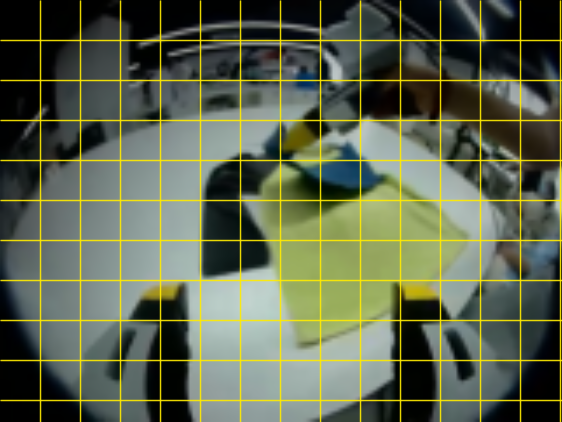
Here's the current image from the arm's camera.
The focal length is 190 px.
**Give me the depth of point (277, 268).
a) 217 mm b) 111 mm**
a)

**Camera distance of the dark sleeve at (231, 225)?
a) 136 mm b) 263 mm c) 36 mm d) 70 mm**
b)

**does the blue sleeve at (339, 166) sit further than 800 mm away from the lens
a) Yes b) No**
b)

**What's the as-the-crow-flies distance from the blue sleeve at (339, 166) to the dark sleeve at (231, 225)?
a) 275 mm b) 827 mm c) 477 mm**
a)

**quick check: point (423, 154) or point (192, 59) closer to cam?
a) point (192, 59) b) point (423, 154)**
b)

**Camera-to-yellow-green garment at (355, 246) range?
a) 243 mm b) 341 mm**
a)

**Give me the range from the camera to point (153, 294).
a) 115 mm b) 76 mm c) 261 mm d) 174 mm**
b)

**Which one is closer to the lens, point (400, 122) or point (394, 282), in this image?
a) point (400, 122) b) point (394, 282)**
b)

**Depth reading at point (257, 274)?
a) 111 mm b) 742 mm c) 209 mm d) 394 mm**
c)

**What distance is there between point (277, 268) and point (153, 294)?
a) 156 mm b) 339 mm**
a)

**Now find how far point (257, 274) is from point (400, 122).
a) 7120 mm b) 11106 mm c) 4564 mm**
c)

